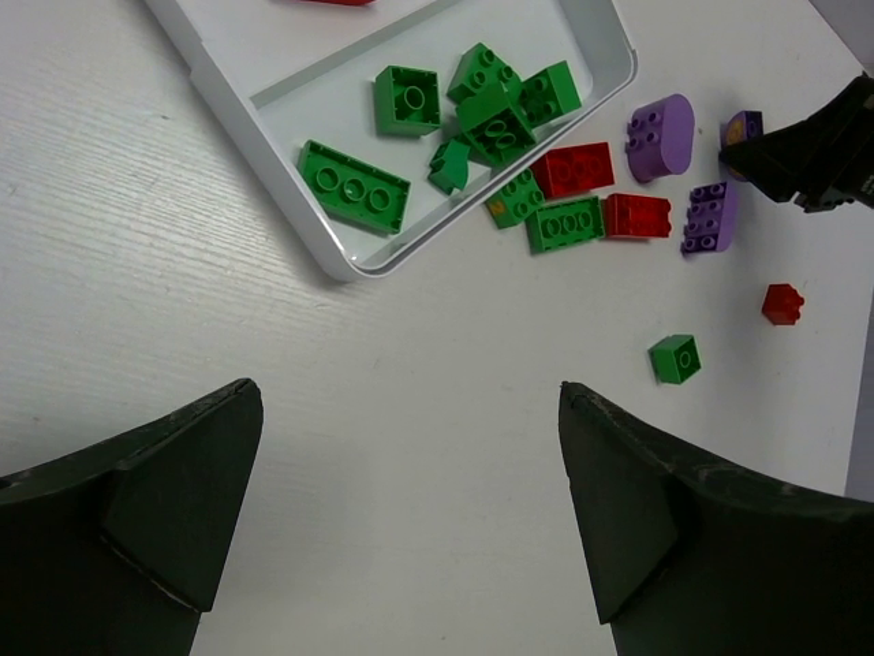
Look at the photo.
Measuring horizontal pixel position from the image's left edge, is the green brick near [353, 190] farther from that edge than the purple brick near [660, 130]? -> no
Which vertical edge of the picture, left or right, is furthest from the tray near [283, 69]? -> right
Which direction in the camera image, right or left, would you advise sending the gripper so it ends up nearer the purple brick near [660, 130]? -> right
